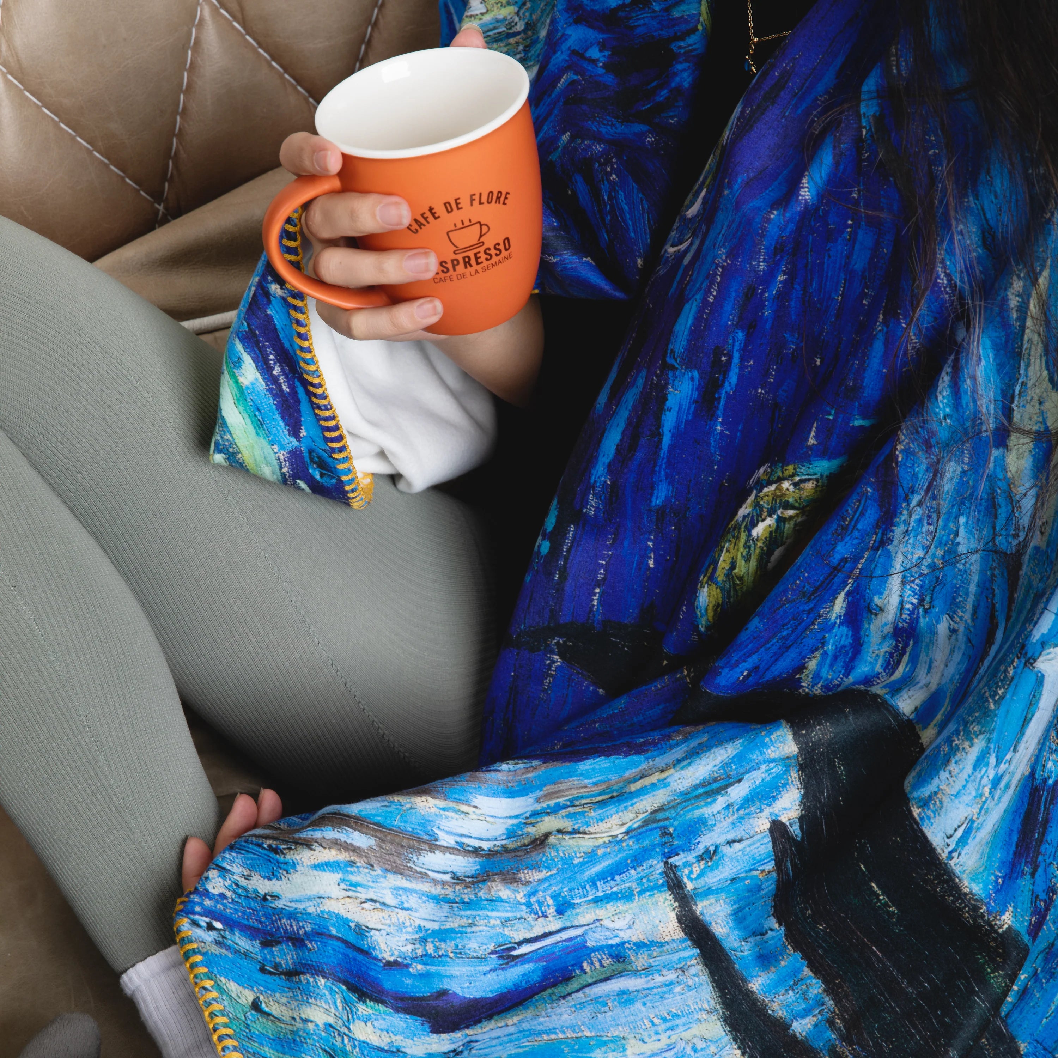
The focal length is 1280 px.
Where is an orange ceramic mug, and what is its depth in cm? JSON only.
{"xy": [439, 177], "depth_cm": 44.6}
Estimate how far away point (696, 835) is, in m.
0.486
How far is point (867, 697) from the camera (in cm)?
49.8
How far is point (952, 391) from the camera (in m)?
0.473
